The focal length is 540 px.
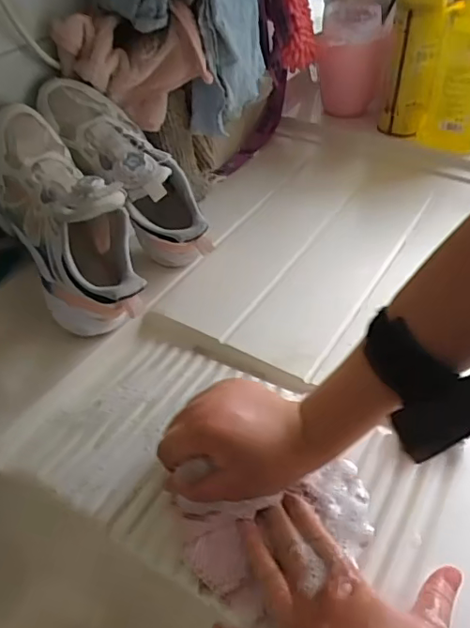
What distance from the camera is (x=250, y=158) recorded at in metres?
0.813

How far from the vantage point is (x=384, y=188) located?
75.8 cm

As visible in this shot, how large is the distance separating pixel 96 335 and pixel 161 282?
110 millimetres

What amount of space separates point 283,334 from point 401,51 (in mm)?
471

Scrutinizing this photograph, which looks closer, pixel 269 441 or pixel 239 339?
pixel 269 441

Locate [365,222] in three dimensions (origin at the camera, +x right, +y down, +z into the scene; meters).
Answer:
(0.175, -0.123, 0.731)

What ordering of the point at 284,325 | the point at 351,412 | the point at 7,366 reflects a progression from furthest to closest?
the point at 284,325 → the point at 7,366 → the point at 351,412

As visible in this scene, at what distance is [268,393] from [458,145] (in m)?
0.532

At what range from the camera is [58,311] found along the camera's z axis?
53.7 centimetres

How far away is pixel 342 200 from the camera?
748 millimetres

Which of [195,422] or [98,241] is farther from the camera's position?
[98,241]

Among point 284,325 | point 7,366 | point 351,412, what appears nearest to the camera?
point 351,412

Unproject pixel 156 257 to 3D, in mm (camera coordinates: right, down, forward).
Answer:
(-92, -66, 635)

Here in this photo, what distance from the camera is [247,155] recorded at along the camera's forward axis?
0.812 meters

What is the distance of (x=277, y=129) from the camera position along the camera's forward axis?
2.807ft

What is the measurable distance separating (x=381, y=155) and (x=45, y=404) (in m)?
0.566

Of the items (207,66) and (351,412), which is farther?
(207,66)

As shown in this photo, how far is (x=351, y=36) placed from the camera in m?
0.749

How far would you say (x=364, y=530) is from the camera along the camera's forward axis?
1.379 feet

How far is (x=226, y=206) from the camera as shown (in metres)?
0.761

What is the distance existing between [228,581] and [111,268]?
31.9 cm

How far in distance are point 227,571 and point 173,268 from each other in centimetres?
34.3

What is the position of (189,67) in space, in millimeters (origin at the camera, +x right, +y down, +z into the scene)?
(-50, -270, 592)
